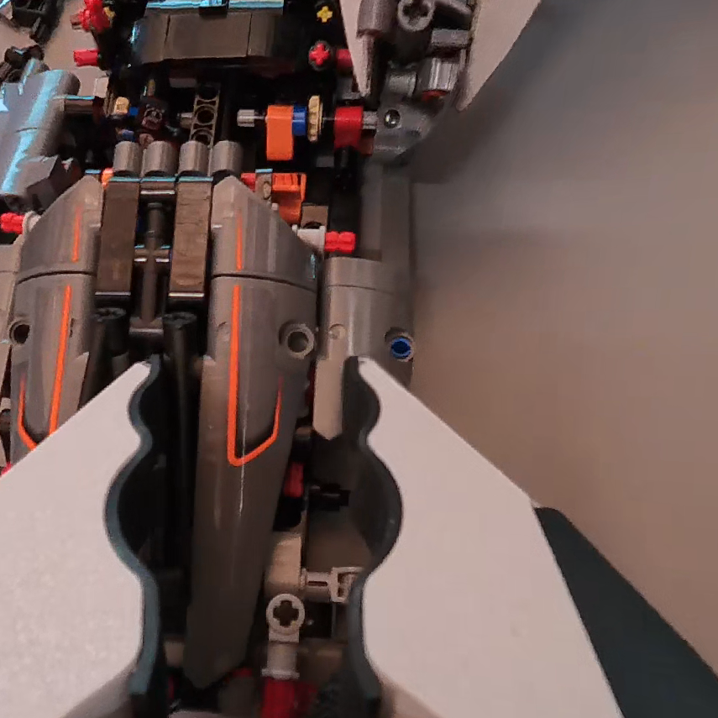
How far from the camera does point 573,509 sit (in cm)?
19.6

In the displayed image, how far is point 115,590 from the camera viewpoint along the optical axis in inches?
2.90

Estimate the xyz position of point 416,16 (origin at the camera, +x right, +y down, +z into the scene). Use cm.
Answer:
(1.0, -7.3, 16.2)

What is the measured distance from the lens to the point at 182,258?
147 millimetres

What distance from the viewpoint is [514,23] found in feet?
0.56

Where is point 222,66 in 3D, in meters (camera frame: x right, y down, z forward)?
(-0.039, -0.077, 0.189)

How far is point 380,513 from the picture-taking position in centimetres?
9.7

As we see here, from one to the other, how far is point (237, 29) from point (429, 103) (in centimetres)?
5.6

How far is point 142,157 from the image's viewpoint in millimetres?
167

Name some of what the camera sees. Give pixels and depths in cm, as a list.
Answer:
- Lego car model (210, 172): 16.5 cm

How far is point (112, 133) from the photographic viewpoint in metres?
0.19

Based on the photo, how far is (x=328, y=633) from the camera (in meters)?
0.15
